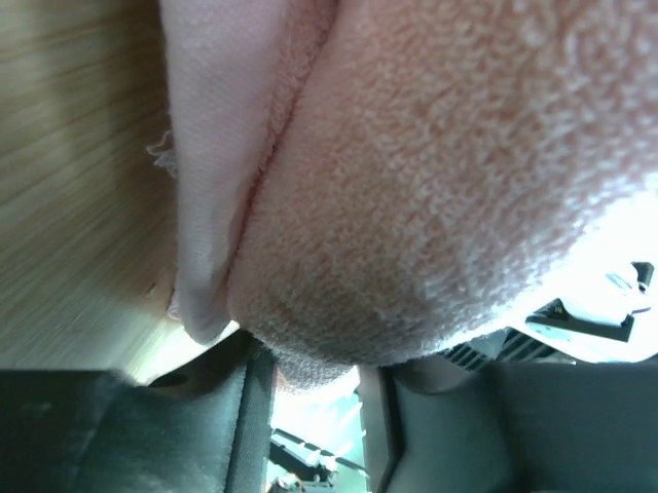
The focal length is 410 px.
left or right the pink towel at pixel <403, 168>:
Right.
